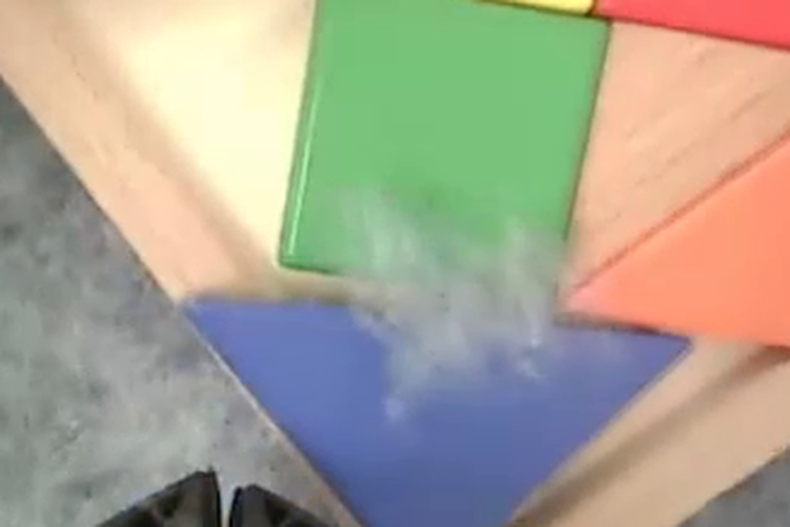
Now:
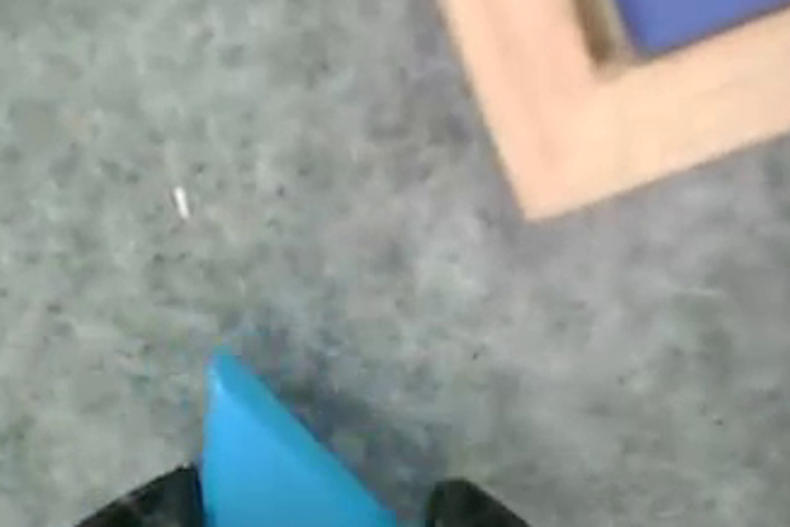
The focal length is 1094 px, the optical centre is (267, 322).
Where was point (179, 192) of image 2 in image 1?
out of view
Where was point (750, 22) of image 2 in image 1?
out of view
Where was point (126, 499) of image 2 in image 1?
on the gripper
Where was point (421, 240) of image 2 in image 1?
out of view
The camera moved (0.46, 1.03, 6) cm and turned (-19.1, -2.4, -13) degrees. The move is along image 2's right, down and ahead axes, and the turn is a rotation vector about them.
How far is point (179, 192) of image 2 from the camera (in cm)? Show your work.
Same point in image 1: out of view, so can't triangulate
Depth by eye ≈ 10.6 cm
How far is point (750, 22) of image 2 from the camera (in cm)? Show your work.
Same point in image 1: out of view, so can't triangulate
Depth by eye ≈ 8.5 cm
